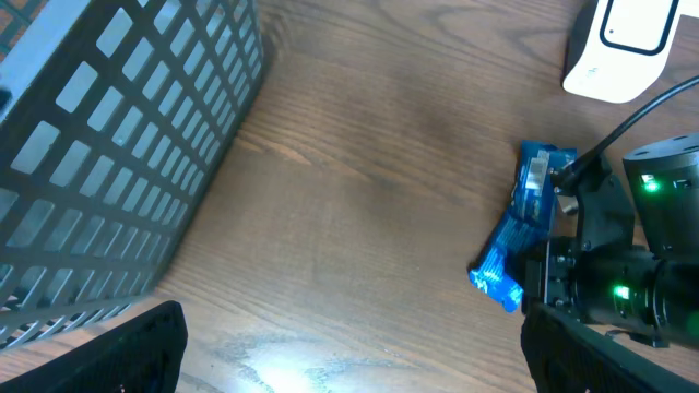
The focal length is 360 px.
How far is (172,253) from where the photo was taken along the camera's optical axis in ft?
1.26

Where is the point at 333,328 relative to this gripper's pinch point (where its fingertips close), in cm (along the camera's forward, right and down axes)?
(28.0, -1.9, 10.4)

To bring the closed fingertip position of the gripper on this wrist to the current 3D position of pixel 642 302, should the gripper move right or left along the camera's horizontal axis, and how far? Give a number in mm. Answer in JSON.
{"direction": "right", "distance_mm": 182}

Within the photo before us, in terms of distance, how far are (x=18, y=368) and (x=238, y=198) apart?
279 mm

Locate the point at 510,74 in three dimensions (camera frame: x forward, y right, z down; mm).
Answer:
(457, 205, -159)

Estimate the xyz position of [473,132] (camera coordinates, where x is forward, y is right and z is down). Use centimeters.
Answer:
(43.6, 14.9, -8.0)

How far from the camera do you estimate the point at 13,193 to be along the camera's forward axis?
0.17 metres

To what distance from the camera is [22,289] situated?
19.7cm

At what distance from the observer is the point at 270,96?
17.68 inches

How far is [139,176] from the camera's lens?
0.862 feet

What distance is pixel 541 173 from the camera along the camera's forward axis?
390mm

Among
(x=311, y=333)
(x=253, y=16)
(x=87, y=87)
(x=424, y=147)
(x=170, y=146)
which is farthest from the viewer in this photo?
(x=424, y=147)

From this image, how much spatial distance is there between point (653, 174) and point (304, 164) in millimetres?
324

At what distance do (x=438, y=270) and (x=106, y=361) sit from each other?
1.167 ft

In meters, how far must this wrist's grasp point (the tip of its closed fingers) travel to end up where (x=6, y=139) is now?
0.17

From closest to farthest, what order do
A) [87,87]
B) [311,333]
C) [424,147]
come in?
1. [87,87]
2. [311,333]
3. [424,147]

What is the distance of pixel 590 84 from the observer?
1.398 ft

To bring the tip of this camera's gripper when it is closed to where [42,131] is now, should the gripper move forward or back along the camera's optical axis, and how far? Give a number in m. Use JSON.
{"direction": "forward", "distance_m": 0.073}

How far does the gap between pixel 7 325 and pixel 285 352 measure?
230 millimetres

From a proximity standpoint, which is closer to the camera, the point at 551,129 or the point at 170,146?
the point at 170,146

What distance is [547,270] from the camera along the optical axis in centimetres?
26.7

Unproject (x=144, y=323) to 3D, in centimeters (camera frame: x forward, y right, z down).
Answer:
(8.2, -4.8, 2.9)

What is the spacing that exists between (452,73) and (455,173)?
137mm

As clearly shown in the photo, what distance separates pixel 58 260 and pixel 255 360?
215 mm

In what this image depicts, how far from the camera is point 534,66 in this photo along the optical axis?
46.1 centimetres

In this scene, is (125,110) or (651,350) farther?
(651,350)

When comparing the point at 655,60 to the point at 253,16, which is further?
the point at 655,60
